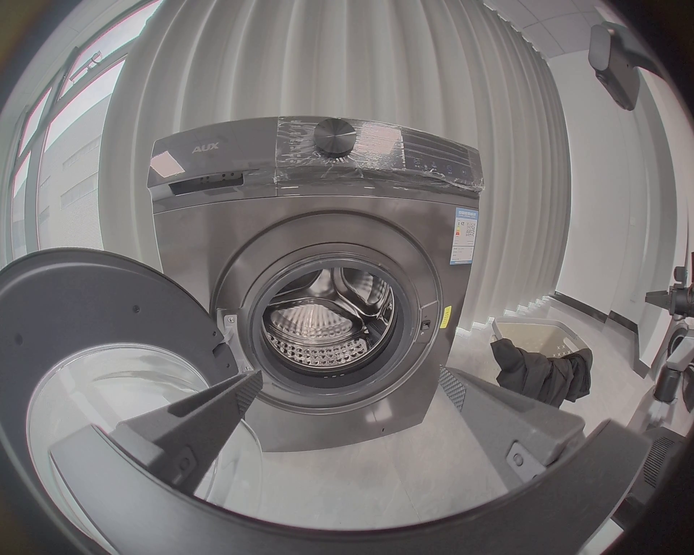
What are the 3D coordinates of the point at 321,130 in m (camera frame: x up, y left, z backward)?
(0.196, 0.034, -0.212)

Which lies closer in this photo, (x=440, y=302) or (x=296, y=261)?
(x=296, y=261)

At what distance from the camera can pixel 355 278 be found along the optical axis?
62.9 cm

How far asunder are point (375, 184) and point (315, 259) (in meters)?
0.144

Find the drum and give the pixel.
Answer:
(325, 324)

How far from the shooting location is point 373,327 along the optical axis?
63.3 centimetres

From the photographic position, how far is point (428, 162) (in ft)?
0.852

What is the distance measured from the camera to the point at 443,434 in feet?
1.598

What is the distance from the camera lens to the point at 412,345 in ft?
1.279

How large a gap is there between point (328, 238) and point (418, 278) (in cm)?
18.0

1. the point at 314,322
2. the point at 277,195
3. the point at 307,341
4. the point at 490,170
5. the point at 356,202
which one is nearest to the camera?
the point at 277,195

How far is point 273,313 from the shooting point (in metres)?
0.608

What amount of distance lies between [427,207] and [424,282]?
13.6 centimetres

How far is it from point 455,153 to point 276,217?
32.4cm

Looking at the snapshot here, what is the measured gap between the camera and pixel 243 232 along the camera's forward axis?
0.805 feet

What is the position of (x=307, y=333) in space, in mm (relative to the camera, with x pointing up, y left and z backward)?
(-182, 127, -581)

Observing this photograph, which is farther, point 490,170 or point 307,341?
point 490,170

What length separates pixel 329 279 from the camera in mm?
600
